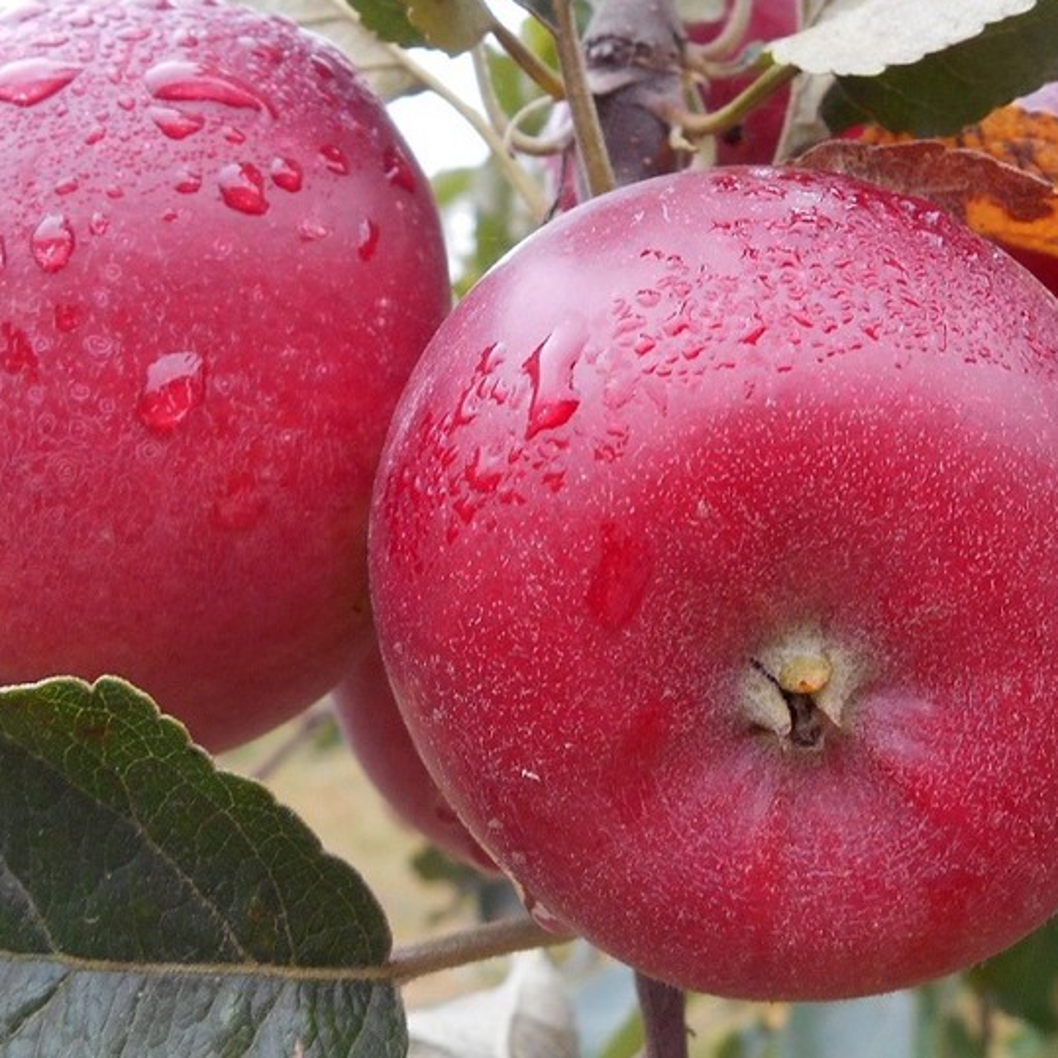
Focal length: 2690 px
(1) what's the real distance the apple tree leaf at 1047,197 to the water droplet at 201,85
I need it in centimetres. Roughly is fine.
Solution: roughly 9 centimetres
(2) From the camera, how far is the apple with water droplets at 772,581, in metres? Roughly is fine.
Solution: Roughly 0.24 metres.
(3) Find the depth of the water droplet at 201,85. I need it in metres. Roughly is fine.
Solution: 0.29 metres, roughly.
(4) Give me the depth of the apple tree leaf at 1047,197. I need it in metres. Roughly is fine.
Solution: The apple tree leaf at 1047,197 sits about 0.27 metres away.
